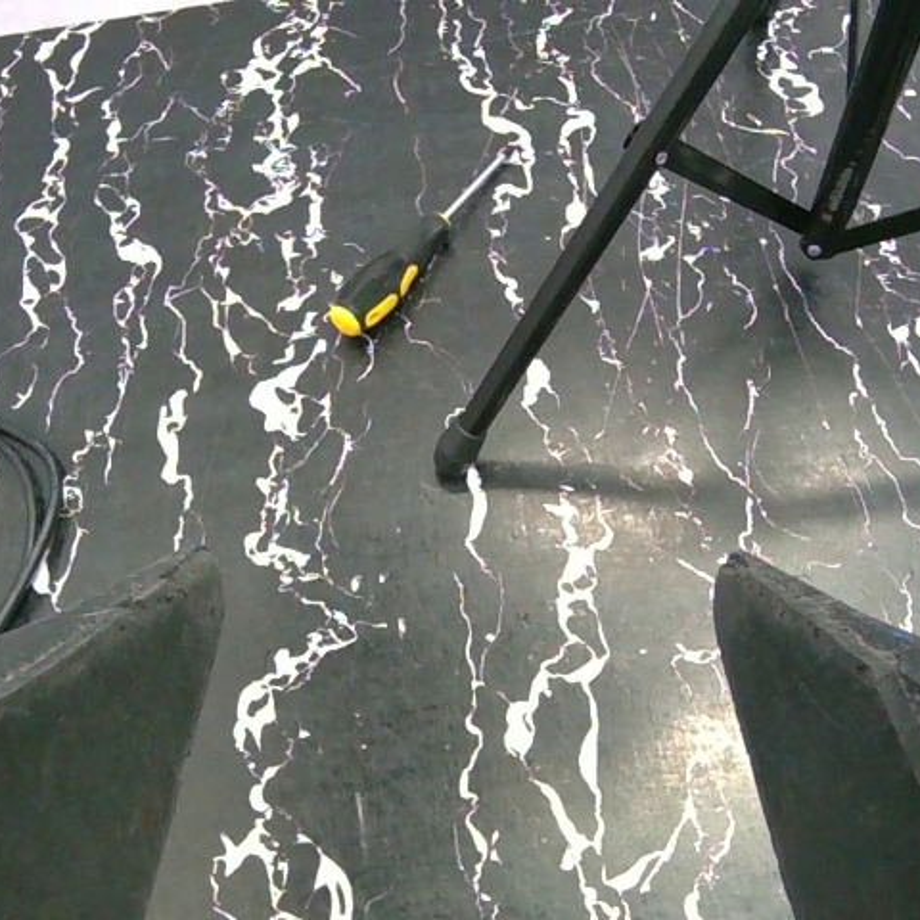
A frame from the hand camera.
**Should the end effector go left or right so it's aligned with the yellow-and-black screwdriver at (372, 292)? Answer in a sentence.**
The answer is left.

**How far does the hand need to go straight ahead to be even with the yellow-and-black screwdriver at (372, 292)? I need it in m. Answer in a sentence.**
The yellow-and-black screwdriver at (372, 292) is 0.242 m ahead.

